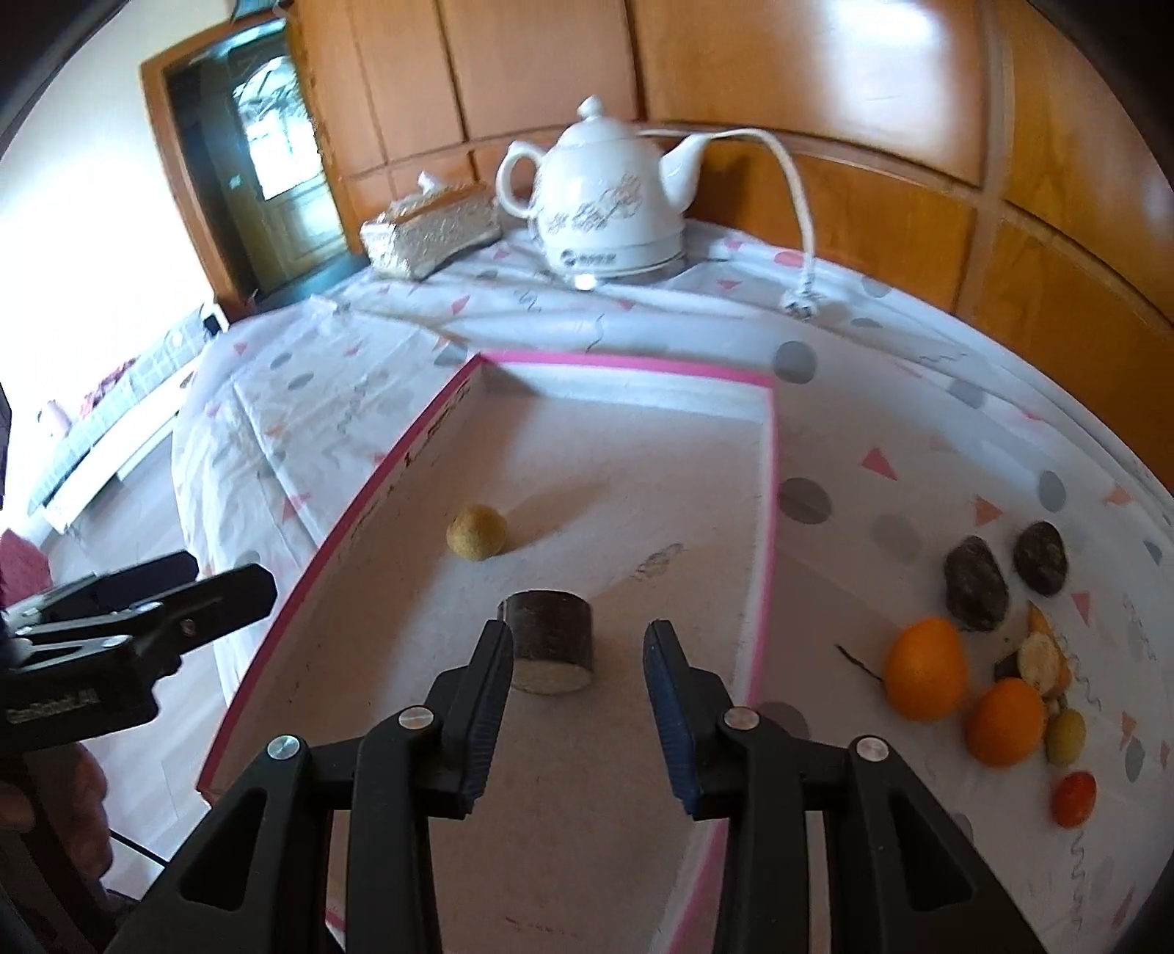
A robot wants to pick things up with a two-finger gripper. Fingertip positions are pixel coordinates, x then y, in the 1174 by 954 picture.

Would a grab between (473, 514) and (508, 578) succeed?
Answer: Yes

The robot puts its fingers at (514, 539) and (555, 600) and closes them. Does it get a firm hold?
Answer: No

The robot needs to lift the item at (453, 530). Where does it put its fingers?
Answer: [[416, 575], [553, 520]]

